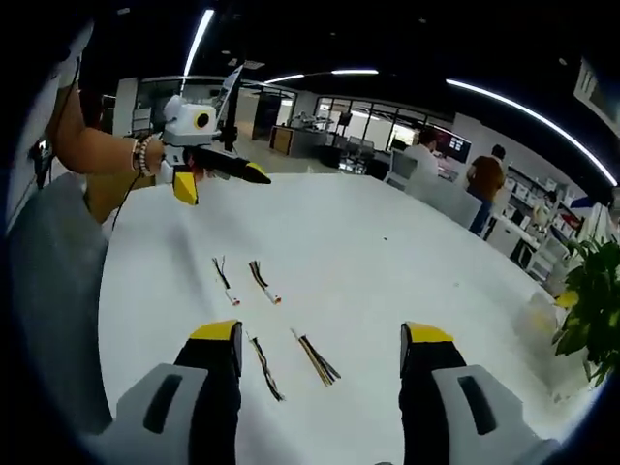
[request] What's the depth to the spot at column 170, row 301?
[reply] 20 centimeters
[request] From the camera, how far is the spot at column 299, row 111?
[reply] 537 centimeters
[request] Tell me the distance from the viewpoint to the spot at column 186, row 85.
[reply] 357 centimeters
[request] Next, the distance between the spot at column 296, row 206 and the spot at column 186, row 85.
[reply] 616 centimeters
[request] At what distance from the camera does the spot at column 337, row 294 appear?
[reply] 29 centimeters
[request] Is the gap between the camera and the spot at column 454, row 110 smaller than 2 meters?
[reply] no
